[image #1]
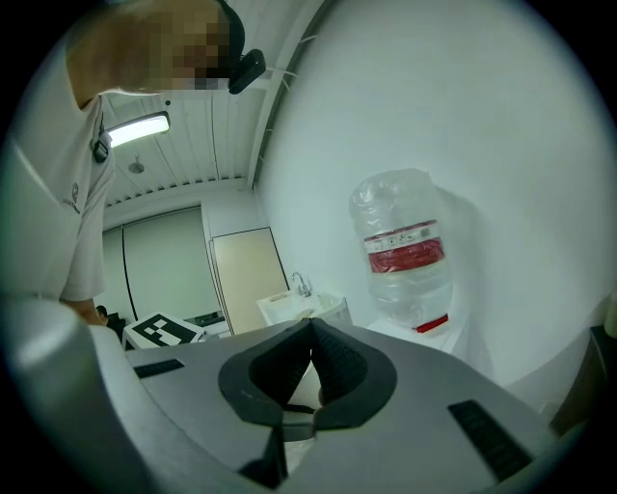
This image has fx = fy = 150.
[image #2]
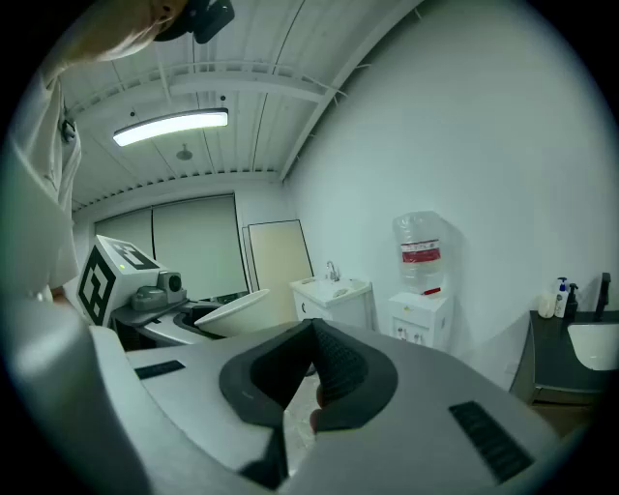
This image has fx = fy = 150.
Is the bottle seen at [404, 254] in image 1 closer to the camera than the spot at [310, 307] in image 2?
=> Yes.
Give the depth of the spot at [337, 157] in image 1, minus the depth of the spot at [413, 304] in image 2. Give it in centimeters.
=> 11 cm.
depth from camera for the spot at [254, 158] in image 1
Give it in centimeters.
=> Around 188 cm.
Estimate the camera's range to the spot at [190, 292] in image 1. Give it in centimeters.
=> Around 195 cm.
